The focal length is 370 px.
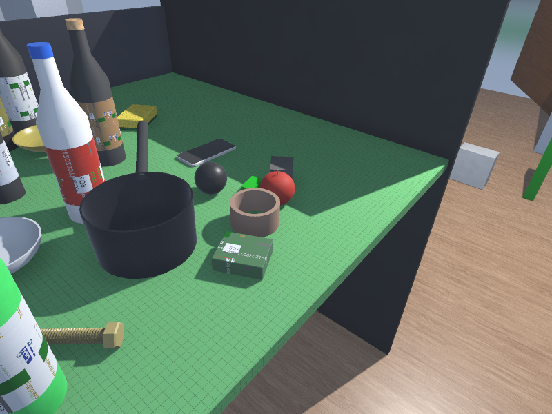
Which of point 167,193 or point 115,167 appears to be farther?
point 115,167

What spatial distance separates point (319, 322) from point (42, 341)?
1254 mm

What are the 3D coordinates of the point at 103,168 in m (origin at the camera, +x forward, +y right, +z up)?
(0.853, -0.393, 0.087)

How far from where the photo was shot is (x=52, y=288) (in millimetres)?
558

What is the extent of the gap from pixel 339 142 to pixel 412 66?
25.0 cm

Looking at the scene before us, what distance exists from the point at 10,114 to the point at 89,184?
49.6 centimetres

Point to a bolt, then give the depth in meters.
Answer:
(87, 335), 0.468 meters

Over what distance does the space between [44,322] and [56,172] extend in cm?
25.3

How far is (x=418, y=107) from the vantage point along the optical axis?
93.2 centimetres

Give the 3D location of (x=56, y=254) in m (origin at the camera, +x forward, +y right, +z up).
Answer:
(0.619, -0.364, -0.078)

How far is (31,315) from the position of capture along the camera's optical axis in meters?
0.37

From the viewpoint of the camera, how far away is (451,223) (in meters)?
2.10

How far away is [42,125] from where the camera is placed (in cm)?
58.2

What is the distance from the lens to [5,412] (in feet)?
1.22

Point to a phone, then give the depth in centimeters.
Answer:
[205,152], 91.4 centimeters

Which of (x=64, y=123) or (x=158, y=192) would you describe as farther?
(x=158, y=192)

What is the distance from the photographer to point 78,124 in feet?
1.96

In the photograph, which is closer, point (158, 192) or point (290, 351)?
point (158, 192)

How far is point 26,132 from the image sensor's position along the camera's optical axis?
94.1 cm

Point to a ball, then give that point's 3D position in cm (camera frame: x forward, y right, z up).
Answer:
(210, 178), at (73.5, -12.8, 5.6)
